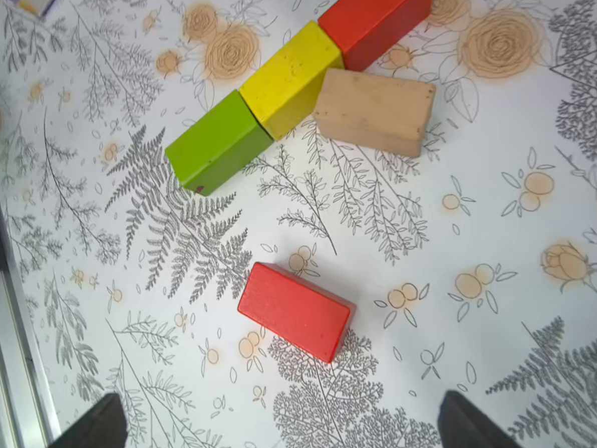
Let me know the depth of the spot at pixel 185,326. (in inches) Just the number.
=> 9.2
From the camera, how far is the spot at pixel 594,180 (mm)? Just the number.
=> 180
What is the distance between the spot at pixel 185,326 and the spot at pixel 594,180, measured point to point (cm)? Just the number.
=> 25.2
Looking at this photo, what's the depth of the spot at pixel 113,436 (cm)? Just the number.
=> 8.8
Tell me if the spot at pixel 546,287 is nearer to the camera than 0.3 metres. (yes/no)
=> Yes.
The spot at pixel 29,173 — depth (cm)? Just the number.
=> 30.6
